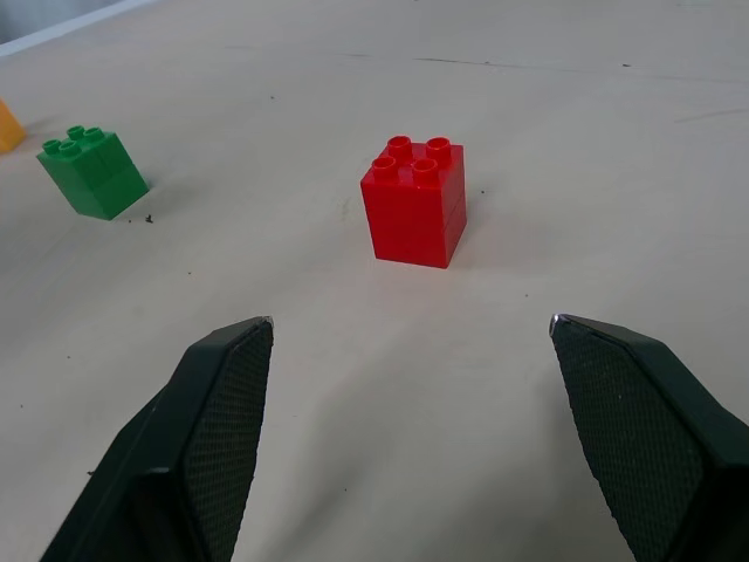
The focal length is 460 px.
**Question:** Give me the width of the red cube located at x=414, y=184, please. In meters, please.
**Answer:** In reality, the red cube located at x=414, y=184 is 0.038 m wide.

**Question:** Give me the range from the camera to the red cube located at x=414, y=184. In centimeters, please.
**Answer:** The red cube located at x=414, y=184 is at a depth of 15.6 cm.

